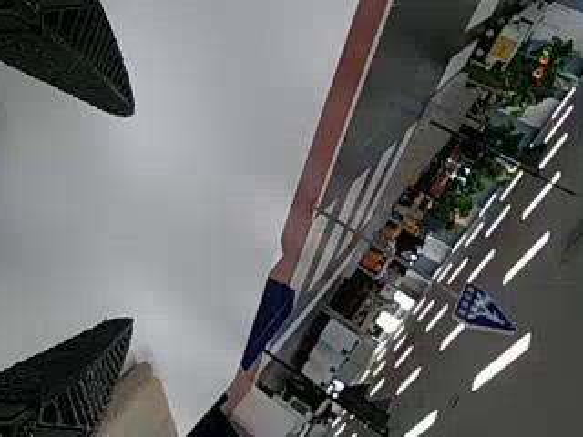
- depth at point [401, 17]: 318.1 cm
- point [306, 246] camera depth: 458.2 cm
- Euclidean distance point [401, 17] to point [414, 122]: 317.6 cm
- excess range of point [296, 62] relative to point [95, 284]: 7.2 cm
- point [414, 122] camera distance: 618.0 cm
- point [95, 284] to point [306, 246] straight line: 428.5 cm
